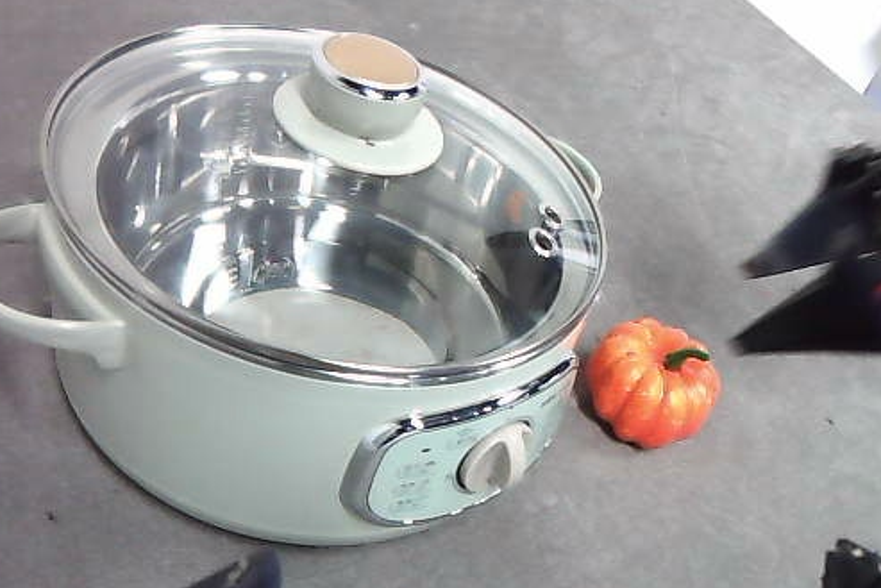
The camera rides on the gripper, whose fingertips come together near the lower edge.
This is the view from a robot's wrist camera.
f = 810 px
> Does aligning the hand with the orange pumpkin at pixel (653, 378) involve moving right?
Yes.
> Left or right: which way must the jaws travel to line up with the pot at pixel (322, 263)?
left
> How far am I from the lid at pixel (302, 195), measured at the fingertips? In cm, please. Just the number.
37
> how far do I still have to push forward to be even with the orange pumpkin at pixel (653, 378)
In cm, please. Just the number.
35
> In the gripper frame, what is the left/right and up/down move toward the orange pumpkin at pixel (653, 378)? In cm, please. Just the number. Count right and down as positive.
(6, 8)
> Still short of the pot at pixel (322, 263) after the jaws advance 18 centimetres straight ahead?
Yes.
